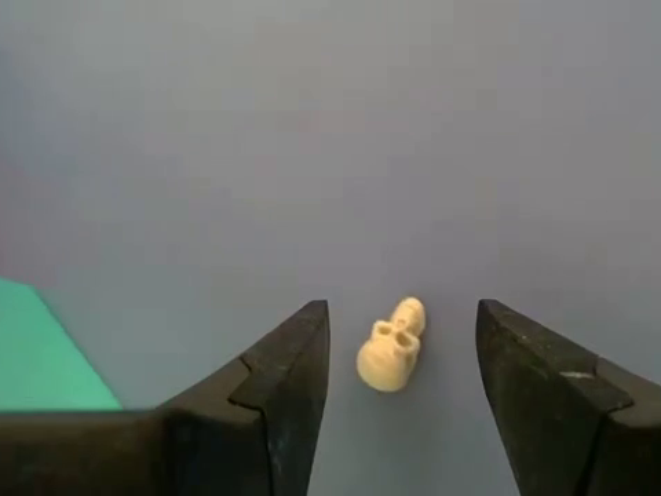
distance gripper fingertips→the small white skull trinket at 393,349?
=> 1.1 cm
